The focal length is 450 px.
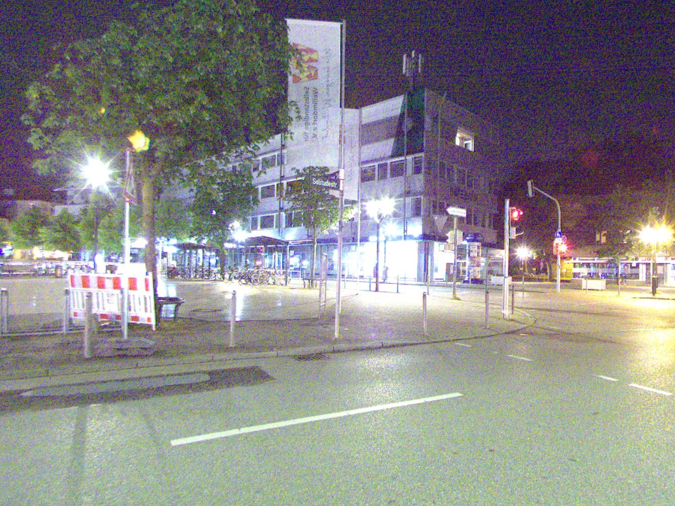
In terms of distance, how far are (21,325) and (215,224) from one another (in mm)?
22702

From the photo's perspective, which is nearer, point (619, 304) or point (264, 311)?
point (264, 311)

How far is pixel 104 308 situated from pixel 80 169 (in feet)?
8.89

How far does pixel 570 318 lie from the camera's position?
12481mm

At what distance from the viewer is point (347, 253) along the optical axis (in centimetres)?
4674

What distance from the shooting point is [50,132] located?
8.42m

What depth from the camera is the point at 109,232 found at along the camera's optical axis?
58424 mm

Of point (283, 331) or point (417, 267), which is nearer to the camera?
point (283, 331)

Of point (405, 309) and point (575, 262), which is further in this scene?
point (575, 262)

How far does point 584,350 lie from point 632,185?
5227 cm

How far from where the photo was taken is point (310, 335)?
27.3 feet

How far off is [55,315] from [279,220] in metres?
44.7

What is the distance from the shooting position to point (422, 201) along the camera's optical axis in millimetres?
38639

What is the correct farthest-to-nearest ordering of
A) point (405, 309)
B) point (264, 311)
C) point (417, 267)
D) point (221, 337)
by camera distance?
point (417, 267), point (405, 309), point (264, 311), point (221, 337)

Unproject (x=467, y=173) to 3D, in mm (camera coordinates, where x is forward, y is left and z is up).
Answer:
(43903, -13020, 7631)

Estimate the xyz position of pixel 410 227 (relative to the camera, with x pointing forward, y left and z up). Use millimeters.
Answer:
(38262, -6335, 2094)

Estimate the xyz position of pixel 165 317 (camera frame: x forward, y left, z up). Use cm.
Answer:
(1034, 381, -139)

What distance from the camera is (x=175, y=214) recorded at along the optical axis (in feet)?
127

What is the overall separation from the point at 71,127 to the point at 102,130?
1.71 ft

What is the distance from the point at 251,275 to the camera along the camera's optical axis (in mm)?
25651

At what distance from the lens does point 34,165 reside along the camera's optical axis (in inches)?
350

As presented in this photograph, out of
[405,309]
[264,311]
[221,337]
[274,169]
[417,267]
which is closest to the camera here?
[221,337]

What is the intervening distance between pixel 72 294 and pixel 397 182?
32.4m
